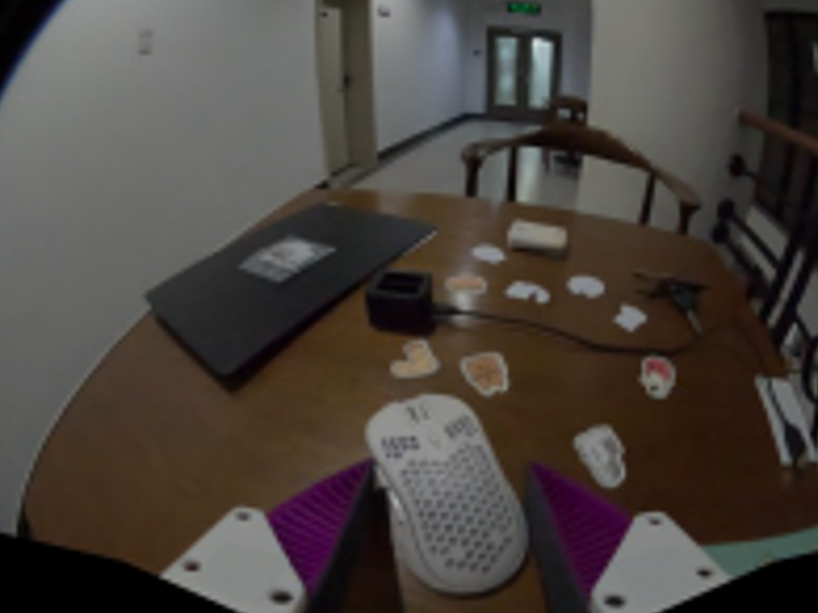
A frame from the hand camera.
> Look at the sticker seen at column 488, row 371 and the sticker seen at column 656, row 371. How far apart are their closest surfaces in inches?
4.3 in
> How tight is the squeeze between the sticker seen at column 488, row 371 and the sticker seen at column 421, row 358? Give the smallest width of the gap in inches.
0.7 in
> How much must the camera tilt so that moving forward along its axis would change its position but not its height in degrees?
36 deg
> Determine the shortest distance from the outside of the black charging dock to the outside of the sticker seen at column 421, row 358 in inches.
0.4 in
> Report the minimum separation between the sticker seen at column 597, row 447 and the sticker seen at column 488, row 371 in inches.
2.4 in
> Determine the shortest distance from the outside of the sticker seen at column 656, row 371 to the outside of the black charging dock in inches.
7.0 in
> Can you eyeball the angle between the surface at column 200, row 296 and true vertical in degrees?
87 deg
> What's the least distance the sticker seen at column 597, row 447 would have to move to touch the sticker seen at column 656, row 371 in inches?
2.1 in
